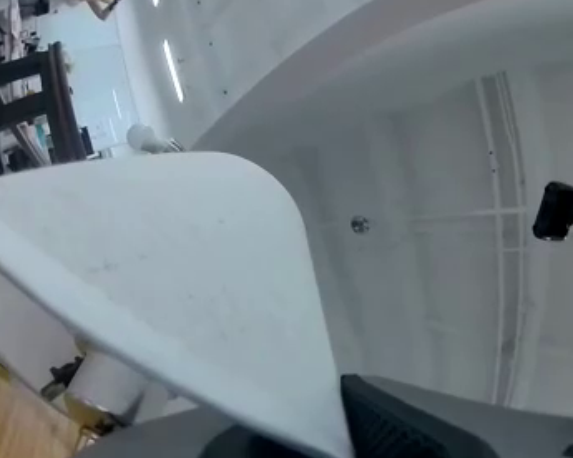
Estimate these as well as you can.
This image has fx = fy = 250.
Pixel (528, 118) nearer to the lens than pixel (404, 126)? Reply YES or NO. YES
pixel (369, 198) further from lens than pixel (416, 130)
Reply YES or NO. YES
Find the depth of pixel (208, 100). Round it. ~4.5 m
